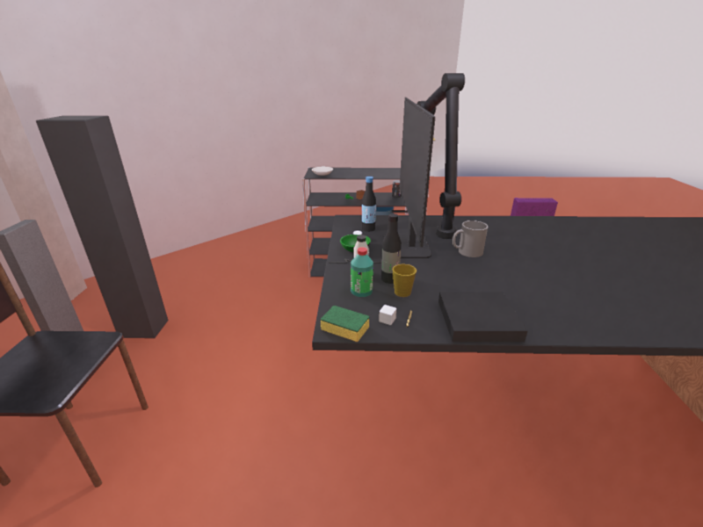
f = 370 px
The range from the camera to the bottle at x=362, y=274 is 3.7 feet.
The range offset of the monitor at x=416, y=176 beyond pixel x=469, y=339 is 0.8 feet.
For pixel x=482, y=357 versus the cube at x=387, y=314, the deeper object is pixel x=482, y=357.
